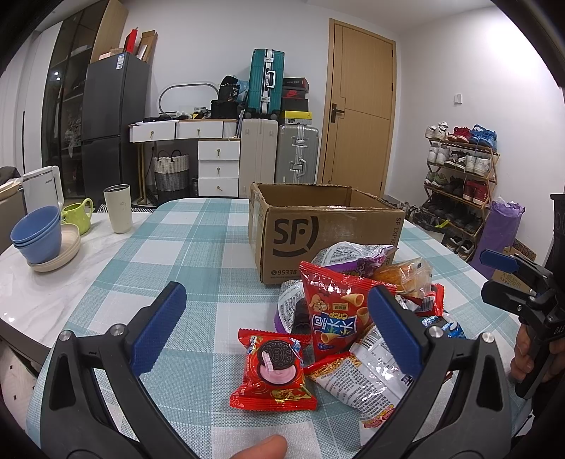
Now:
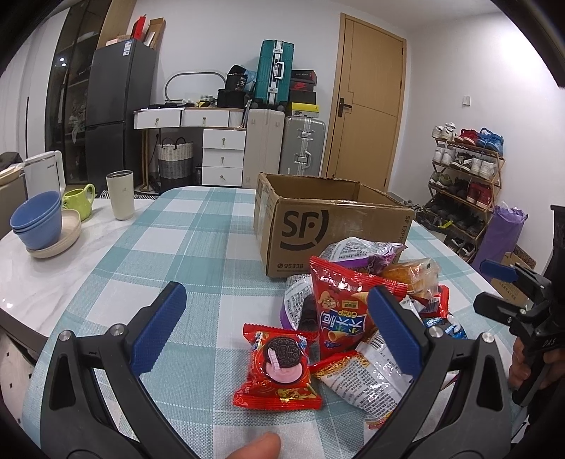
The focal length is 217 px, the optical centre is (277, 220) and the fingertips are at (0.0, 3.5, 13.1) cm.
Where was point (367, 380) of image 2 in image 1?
[359, 380]
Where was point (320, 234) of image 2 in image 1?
[311, 240]
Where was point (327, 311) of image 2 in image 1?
[318, 314]
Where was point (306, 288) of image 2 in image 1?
[298, 292]
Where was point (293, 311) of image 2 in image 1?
[286, 315]
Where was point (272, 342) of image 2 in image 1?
[265, 345]
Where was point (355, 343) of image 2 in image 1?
[348, 344]
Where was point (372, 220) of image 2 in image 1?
[362, 223]
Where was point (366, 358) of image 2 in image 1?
[358, 358]
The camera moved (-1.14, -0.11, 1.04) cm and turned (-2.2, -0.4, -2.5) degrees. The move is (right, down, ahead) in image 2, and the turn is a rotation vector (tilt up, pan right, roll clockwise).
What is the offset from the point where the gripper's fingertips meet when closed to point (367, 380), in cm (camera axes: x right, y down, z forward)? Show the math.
In image 1: (359, 380)
Lens distortion: too large to triangulate
Depth by eye ≈ 14.6 cm
Right of the camera ≈ 8.3 cm
Down from the camera ≈ 14.7 cm
Offset = (right, down, depth) − fingertips = (8.3, 14.7, 14.6) − (0.0, 3.5, 13.1) = (8.3, 11.2, 1.5) cm
Between the fingers? no
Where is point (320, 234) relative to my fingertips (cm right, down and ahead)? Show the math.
In image 1: (311, 240)
Lens distortion: small
Corrected for the turn = (311, 240) rotated by (2.2, 0.4, 2.5) degrees = (312, 233)
Parallax in x = 312 − 320 = -8 px, too small to triangulate
Depth by eye ≈ 32.8 cm
Right of the camera ≈ 6.6 cm
Down from the camera ≈ 2.0 cm
Offset = (right, down, depth) − fingertips = (6.6, 2.0, 32.8) − (0.0, 3.5, 13.1) = (6.6, -1.5, 19.7) cm
Between the fingers? no
